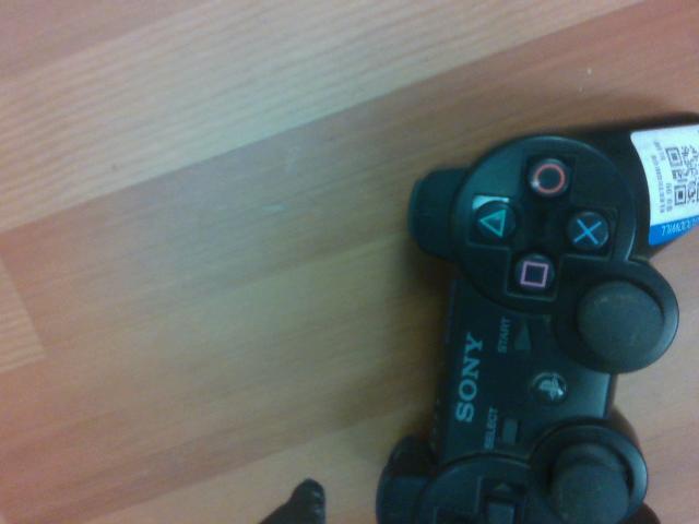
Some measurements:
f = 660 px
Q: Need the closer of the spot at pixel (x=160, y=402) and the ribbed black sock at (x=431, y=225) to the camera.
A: The camera can't see the ribbed black sock from here.
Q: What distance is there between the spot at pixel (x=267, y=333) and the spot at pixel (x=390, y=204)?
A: My estimate is 2.4 in.
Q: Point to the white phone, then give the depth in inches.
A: I can't tell, because I don't see any white phone.
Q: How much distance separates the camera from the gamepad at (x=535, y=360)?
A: Roughly 7.0 in from the viewpoint.
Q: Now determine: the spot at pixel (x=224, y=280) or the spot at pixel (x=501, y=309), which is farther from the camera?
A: The spot at pixel (x=224, y=280) is the more distant one.
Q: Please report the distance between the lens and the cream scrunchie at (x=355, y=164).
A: I don't see any cream scrunchie in this image.
